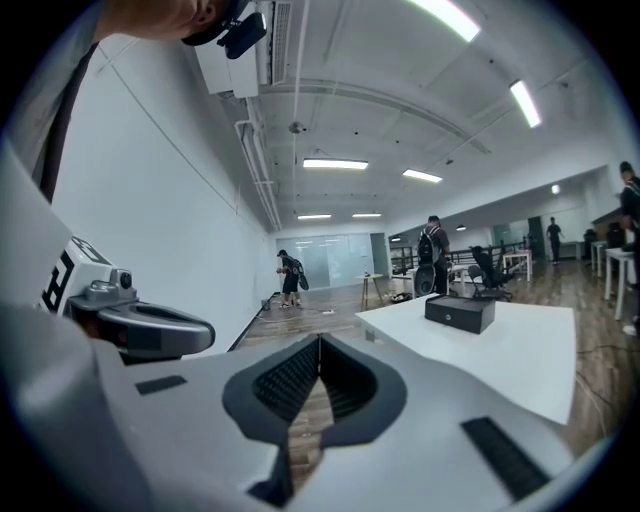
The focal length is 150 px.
The black box at <458, 313> has a depth from the camera of 0.39 m.
When point <291, 159> and point <220, 204> are compared by distance to the camera, the closer is point <220, 204>.
Point <219, 342> has a depth from the camera of 1.44 m.
Along the optical axis, point <351, 229> lies beyond point <232, 300> by 3.46 m.
